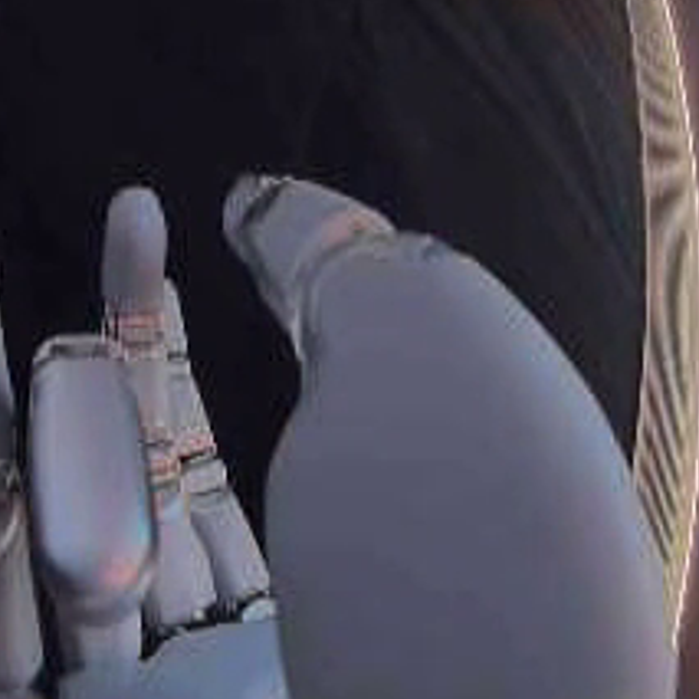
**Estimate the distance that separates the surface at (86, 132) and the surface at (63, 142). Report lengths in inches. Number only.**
0.6

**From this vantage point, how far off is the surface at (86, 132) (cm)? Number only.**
22.1

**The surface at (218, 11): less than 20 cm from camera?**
No.

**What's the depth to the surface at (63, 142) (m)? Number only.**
0.213

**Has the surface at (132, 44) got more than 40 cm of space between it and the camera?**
No.

